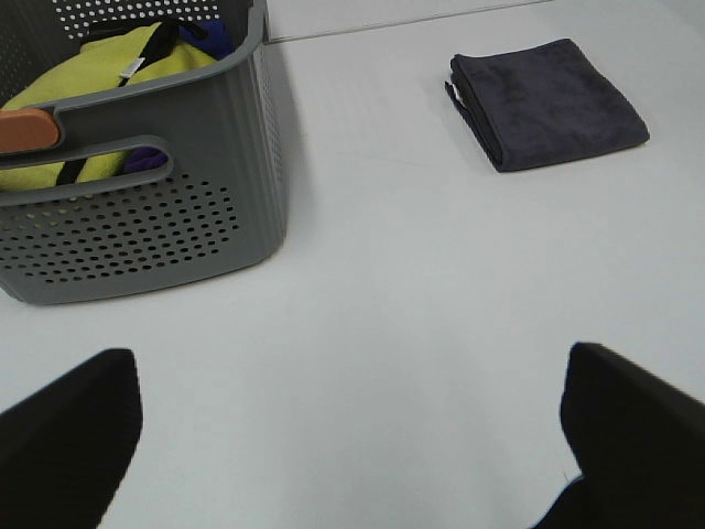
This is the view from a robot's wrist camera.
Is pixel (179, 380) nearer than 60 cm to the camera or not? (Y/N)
Y

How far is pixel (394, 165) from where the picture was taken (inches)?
roughly 20.1 in

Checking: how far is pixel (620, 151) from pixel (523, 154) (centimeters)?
roughly 9.7 cm

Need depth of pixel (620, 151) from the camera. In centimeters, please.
roughly 50.7 cm

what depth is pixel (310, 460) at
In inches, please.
roughly 13.5 in

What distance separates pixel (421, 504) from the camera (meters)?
roughly 0.323 m

